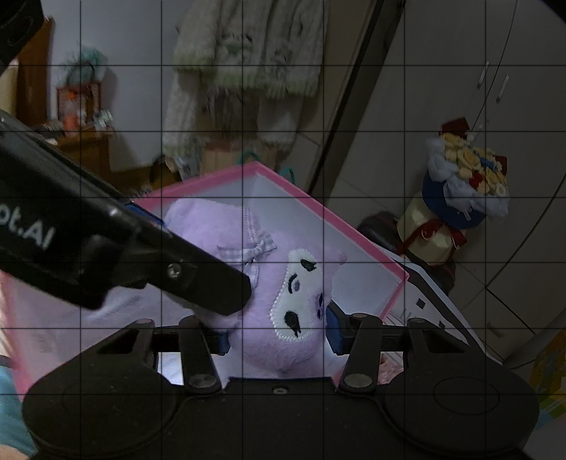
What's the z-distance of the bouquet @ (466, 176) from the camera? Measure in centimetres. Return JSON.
{"answer_cm": 46.0}
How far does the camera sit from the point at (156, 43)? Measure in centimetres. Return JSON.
{"answer_cm": 91.4}
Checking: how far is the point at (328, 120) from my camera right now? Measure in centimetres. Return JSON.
{"answer_cm": 100.8}
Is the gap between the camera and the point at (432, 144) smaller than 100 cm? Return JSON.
{"answer": true}
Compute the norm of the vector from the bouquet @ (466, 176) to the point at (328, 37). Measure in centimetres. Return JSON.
{"answer_cm": 79.7}
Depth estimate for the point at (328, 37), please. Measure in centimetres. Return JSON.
{"answer_cm": 80.3}
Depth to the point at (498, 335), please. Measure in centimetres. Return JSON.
{"answer_cm": 73.0}
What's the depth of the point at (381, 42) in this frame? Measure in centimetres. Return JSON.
{"answer_cm": 78.6}
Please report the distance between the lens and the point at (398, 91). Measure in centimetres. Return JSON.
{"answer_cm": 68.5}
